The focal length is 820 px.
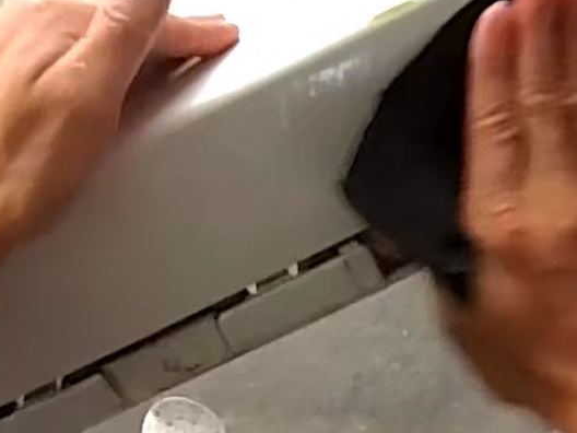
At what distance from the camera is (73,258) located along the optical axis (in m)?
0.352

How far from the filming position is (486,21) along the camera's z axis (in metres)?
0.319

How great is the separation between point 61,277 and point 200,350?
6.9 centimetres

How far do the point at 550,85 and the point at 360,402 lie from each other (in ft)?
3.507

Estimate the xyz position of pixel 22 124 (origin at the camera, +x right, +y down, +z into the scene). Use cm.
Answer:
(-8.4, -2.9, 25.8)

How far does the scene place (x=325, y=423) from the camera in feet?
4.363

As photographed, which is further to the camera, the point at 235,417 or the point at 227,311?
the point at 235,417

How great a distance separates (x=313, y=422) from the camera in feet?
4.358

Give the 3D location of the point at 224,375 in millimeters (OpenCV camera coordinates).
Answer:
(-107, 266, 1362)

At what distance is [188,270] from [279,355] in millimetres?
985

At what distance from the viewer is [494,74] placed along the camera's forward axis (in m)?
0.321

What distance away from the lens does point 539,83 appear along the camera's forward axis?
0.319 metres

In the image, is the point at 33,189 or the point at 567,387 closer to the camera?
the point at 33,189

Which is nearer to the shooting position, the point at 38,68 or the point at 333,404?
the point at 38,68

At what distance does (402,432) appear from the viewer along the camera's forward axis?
132.6 centimetres

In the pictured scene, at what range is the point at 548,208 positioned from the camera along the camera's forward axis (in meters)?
0.314

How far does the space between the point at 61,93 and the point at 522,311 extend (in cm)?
18.6

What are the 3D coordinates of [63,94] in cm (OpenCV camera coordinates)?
(-7.0, -3.8, 25.6)

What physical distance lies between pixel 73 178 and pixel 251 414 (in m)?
1.133

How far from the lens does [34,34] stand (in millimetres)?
270

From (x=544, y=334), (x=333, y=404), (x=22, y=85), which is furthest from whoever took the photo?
(x=333, y=404)

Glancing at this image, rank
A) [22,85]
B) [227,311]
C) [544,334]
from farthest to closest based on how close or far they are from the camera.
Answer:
[227,311], [544,334], [22,85]

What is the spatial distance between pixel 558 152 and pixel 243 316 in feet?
0.482
